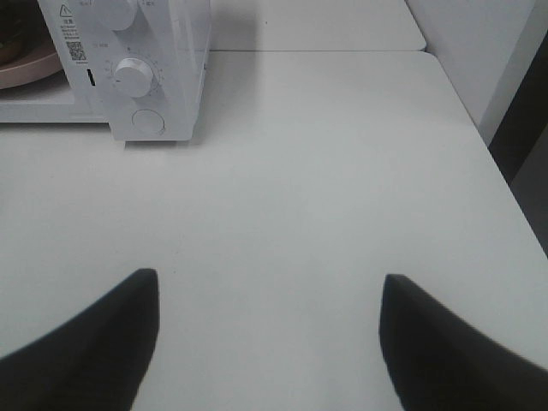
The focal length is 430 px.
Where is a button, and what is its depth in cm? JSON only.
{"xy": [147, 122], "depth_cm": 49.4}
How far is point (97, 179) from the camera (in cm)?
48.3
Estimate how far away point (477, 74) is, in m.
0.570
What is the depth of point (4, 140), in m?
0.531
